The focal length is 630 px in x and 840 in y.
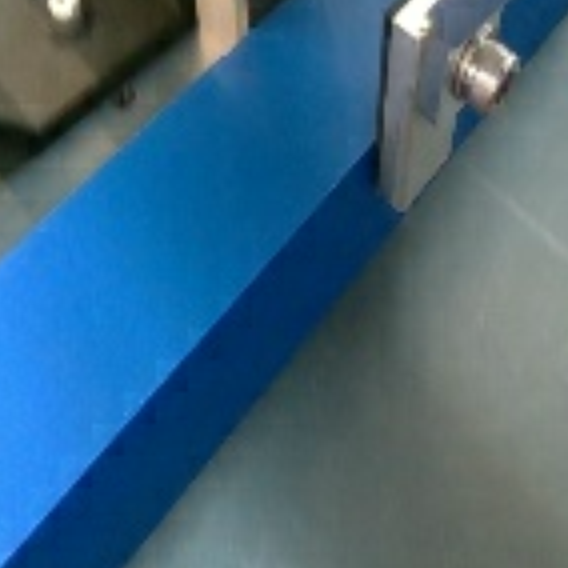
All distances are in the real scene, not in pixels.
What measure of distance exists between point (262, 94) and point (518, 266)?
0.246 ft

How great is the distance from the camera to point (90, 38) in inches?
7.36

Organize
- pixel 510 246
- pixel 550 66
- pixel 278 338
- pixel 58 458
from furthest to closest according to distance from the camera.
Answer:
pixel 550 66 > pixel 510 246 > pixel 278 338 > pixel 58 458

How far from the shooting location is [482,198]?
16.7 centimetres

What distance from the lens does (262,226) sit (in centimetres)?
11.7

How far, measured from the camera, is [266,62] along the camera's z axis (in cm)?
13.4

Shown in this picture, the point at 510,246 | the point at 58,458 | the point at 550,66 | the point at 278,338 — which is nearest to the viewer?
the point at 58,458

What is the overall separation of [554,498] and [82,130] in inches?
5.63

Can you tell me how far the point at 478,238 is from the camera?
0.16 meters

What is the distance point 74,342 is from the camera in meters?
0.11

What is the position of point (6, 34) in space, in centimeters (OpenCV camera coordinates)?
(-8.5, -5.7, 18.9)

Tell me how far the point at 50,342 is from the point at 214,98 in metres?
0.05

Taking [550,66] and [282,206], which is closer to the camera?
[282,206]

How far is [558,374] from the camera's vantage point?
0.14 meters

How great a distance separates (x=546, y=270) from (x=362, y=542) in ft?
0.23

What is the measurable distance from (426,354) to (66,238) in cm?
8.3

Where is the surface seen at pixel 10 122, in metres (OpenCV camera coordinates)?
(-0.073, -0.032, 0.166)

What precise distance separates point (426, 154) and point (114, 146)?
9.4 cm

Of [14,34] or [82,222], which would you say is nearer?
[82,222]

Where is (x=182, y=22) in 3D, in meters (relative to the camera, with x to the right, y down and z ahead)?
(-0.032, -0.061, 0.192)

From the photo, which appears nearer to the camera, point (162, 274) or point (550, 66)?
point (162, 274)

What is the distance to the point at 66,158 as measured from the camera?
0.18 meters

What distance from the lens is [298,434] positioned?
0.467ft
